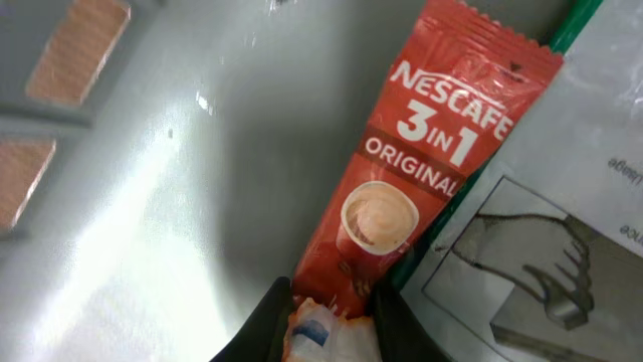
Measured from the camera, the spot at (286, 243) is 0.098 meters away.
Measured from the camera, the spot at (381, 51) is 0.090 meters away.
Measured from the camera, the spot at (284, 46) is 0.093 meters away.
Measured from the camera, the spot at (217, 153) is 0.098 meters away.
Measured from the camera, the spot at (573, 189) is 0.080 meters away.
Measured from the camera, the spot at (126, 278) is 0.104 meters away.
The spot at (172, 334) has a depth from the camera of 0.105 meters.
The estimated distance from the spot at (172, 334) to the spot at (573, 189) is 0.123 meters.
